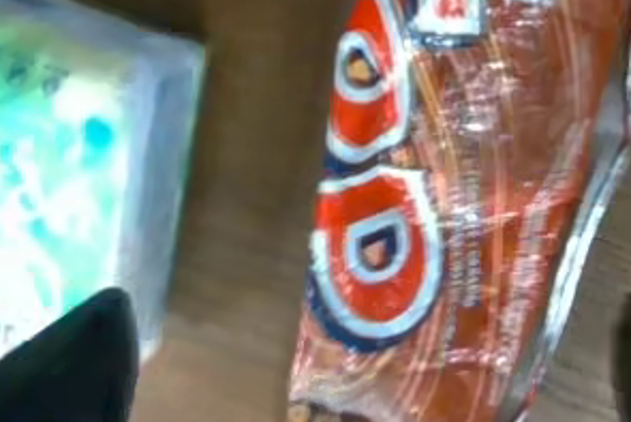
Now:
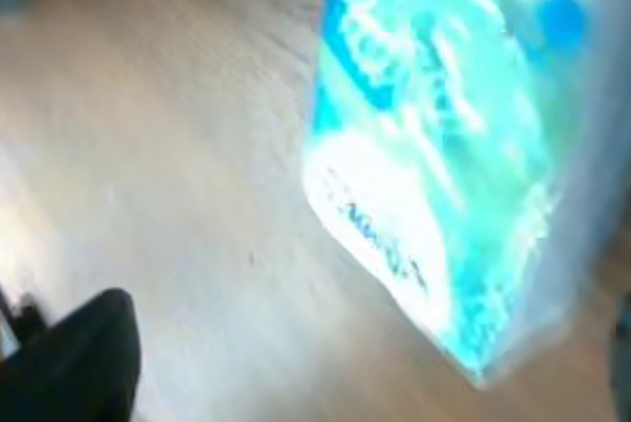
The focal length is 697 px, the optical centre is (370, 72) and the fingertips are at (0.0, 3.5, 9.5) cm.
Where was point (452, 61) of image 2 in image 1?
[31, 175]
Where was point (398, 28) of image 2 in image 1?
out of view
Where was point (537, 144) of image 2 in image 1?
[102, 223]
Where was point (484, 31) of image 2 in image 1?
[50, 151]
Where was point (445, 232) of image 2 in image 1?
[47, 298]
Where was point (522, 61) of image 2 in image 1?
[79, 167]
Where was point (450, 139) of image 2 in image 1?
[39, 231]
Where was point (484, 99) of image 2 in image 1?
[59, 198]
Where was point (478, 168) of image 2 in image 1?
[65, 246]
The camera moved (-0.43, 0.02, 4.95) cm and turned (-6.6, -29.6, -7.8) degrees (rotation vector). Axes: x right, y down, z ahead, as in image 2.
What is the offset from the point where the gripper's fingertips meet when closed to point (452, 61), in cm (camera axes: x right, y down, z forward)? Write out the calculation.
In image 1: (31, 175)
Lens distortion: too large to triangulate
Estimated depth: about 9.2 cm
Right of the camera = (x - centre x) * depth / focal length = (452 - 370) * 9.2 / 697 = 1.1 cm
Down from the camera = (y - centre y) * depth / focal length = (61 - 72) * 9.2 / 697 = -0.1 cm
Offset = (right, down, depth) - fingertips = (1.1, -0.1, 9.2) - (0.0, 3.5, 9.5) = (1.1, -3.6, -0.3) cm
Is that point where the fingertips would close? no
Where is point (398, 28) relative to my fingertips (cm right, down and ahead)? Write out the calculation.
In image 1: out of view, so can't triangulate
Estimated depth: about 9.8 cm
Right of the camera = (x - centre x) * depth / focal length = (398 - 370) * 9.8 / 697 = 0.4 cm
Down from the camera = (y - centre y) * depth / focal length = (28 - 72) * 9.8 / 697 = -0.6 cm
Offset = (right, down, depth) - fingertips = (0.4, -0.6, 9.8) - (0.0, 3.5, 9.5) = (0.4, -4.1, 0.3) cm
Is that point where the fingertips would close? no
